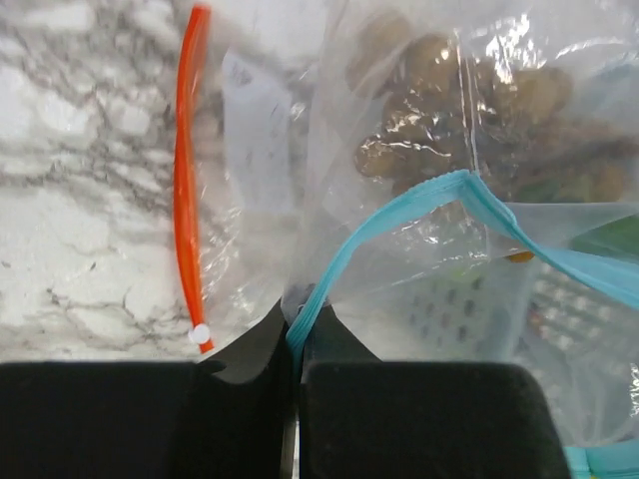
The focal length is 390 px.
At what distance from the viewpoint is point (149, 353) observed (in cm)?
34.0

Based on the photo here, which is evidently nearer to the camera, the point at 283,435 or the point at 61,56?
the point at 283,435

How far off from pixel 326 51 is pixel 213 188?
0.149 m

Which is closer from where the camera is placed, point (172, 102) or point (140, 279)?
point (172, 102)

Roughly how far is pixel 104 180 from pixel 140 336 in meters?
0.134

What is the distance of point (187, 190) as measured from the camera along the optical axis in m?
0.312

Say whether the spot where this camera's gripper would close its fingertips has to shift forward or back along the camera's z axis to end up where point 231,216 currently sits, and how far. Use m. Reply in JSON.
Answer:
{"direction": "forward", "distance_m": 0.185}

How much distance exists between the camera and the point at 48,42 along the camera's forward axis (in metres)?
0.257

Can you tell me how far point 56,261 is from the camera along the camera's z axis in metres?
0.294

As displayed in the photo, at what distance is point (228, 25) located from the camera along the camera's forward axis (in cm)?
29.3

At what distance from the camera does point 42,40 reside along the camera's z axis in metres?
0.255

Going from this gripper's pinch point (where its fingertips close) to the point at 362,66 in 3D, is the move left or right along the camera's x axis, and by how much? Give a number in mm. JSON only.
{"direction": "right", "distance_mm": 41}

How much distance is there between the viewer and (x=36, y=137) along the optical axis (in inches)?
10.57

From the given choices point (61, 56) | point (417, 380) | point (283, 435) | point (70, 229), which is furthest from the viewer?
point (70, 229)

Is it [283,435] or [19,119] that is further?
[19,119]

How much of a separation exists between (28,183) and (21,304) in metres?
0.093

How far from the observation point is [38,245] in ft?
0.940

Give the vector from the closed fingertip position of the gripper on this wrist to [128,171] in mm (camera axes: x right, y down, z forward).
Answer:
(-141, -74, 146)

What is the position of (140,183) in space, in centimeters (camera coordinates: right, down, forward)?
(-14.1, -4.8, 30.1)

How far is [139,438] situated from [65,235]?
31.8cm

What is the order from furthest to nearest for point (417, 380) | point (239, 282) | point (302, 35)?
point (239, 282), point (302, 35), point (417, 380)

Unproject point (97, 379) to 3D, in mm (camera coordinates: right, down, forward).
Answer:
(-19, 11, 32)

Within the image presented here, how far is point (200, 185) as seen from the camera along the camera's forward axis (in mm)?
317

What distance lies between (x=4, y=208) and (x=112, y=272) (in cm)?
8.3

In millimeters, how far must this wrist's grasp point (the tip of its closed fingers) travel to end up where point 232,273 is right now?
212

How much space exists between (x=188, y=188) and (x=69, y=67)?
0.111 m

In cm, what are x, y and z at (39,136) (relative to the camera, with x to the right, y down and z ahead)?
(-19.7, -7.5, 26.9)
